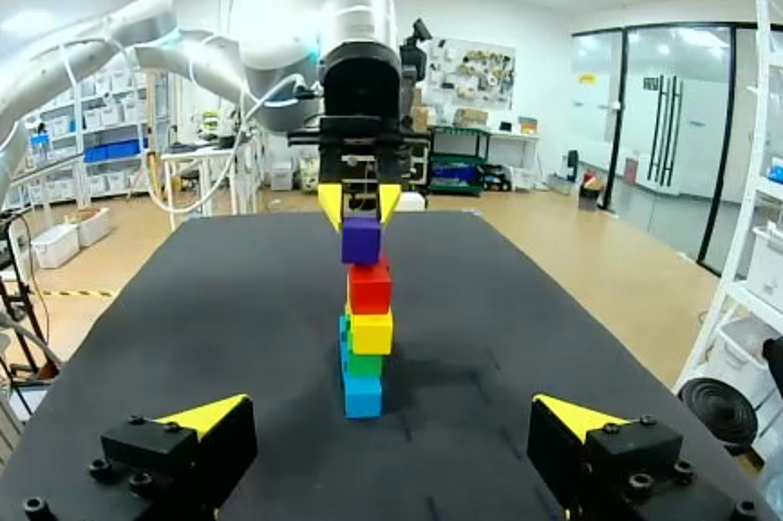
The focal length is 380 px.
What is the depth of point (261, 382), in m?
0.341
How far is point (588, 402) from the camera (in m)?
0.335
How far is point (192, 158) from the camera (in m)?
1.903
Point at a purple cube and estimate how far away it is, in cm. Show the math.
Pixel: (360, 230)
Opposite edges: (361, 217), (361, 265)
Size in the image = 265 - 217 = 48 px
Actual size ≈ 3.8 cm
Distance from the camera = focal length * actual size / size in the image = 380 * 3.8 / 48 = 30.1 cm
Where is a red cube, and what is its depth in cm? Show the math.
Pixel: (367, 279)
Opposite edges: (370, 266), (370, 313)
Size in the image = 313 - 266 = 47 px
Actual size ≈ 3.7 cm
Distance from the camera = focal length * actual size / size in the image = 380 * 3.7 / 47 = 29.9 cm
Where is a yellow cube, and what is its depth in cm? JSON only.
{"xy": [371, 330], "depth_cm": 29.4}
